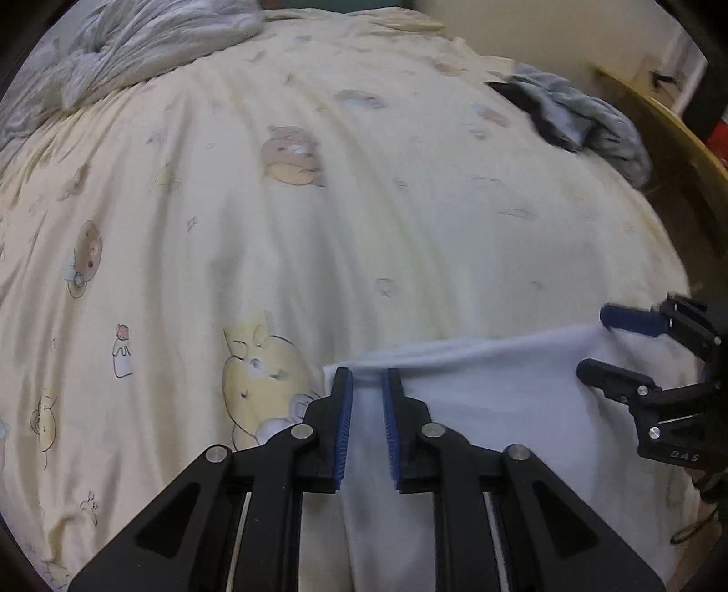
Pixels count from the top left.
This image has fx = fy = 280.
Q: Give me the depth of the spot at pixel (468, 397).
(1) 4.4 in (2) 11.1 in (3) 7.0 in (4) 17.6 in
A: 1
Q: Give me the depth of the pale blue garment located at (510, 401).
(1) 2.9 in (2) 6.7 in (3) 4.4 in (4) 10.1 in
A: 3
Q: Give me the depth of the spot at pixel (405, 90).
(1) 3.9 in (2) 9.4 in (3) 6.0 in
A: 2
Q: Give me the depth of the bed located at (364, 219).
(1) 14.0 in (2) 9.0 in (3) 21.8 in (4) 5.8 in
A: 4
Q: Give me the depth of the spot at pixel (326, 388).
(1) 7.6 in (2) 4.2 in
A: 2
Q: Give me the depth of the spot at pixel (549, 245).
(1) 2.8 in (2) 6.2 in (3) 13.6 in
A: 2
